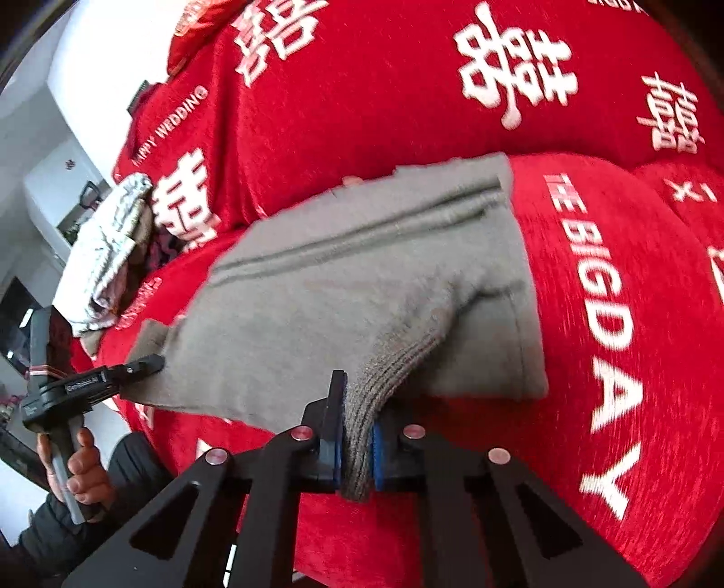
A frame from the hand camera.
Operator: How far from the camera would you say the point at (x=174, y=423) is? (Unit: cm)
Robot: 24
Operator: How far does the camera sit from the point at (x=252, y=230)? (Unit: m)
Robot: 0.45
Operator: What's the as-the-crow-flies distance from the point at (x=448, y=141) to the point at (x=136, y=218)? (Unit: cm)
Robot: 92
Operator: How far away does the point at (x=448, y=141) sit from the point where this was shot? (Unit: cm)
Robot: 36
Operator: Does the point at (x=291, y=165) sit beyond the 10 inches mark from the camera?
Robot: yes
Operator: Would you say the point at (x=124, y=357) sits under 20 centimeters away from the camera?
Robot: no
